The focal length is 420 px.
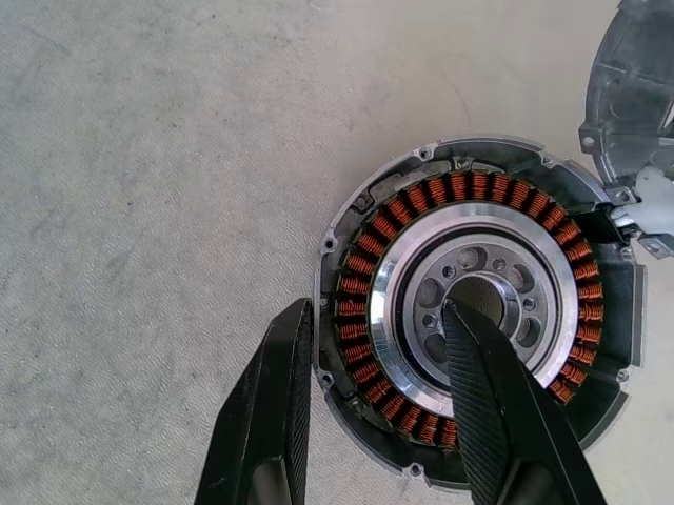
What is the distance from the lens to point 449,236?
10.4 centimetres

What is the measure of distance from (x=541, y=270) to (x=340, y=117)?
0.076 m

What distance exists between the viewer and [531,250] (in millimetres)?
106

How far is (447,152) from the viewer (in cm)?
11.0

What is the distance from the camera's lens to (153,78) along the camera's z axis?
0.407ft

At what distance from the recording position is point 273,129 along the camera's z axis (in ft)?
0.424

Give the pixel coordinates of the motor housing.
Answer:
(480, 305)

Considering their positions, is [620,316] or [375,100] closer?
[620,316]

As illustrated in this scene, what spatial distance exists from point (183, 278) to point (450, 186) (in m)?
0.079

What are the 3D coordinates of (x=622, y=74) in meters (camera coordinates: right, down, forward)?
(0.068, -0.042, 0.096)

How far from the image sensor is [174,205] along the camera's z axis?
123 millimetres

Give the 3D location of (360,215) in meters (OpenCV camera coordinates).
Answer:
(0.008, -0.010, 0.111)

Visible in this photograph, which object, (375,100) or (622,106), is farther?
(375,100)

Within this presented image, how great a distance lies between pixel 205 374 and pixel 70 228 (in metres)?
0.056

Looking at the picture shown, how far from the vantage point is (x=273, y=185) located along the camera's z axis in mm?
128

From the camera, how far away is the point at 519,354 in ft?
0.354

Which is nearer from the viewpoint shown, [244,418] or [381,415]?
[244,418]

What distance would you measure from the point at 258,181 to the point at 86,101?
0.054 m
